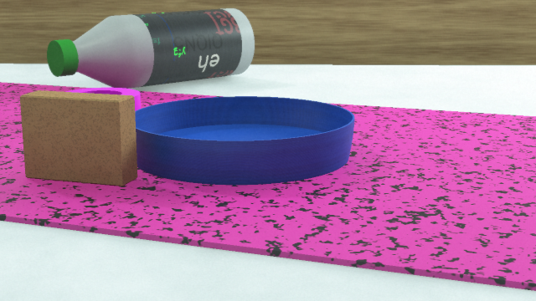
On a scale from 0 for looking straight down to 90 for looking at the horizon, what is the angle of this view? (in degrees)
76
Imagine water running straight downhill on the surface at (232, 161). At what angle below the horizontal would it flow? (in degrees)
83
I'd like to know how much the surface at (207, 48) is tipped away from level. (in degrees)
89
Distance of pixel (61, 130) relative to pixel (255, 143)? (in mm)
103
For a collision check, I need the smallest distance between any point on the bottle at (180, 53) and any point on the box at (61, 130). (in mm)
231
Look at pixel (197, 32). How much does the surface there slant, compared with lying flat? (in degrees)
61
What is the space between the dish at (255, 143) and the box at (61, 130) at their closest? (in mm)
7
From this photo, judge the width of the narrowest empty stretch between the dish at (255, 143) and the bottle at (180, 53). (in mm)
173
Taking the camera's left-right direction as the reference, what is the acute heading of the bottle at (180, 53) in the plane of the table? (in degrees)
41
